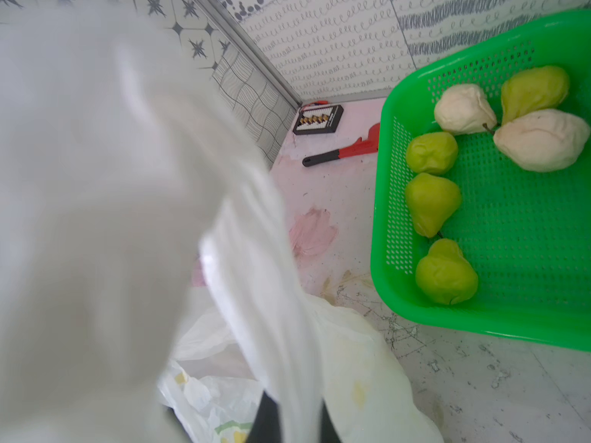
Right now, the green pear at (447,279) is 29.6 centimeters from the gripper tips.
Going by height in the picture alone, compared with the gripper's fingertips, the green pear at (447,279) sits higher.
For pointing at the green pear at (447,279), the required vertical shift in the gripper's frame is down.
